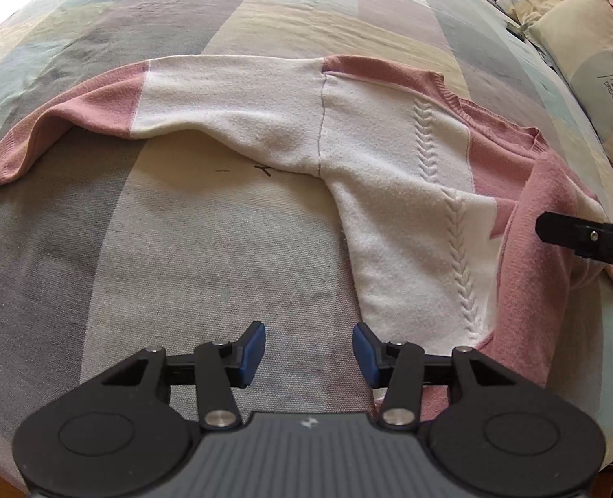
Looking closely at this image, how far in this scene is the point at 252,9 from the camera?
31.1 centimetres

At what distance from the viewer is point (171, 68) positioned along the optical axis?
24.5 centimetres

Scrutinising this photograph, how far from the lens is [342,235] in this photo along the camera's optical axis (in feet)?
0.73

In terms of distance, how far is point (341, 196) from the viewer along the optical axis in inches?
8.95

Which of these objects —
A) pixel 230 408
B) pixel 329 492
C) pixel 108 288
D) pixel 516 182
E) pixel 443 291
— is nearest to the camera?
pixel 329 492

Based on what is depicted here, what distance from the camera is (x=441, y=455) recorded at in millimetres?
42

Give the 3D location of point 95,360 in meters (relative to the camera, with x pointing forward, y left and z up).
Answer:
(0.153, 0.137, -0.071)

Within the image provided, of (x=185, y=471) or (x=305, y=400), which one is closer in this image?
(x=185, y=471)

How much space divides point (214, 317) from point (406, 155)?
217mm

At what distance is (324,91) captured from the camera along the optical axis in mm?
270

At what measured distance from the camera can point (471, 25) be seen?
48.8cm

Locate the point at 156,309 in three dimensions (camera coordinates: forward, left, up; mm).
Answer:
(174, 95, -37)

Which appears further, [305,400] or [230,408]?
[305,400]

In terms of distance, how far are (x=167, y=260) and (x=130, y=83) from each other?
0.18 meters

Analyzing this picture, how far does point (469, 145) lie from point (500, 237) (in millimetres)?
108

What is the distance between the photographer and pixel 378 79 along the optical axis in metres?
0.29

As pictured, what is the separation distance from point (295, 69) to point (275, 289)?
8.90 inches
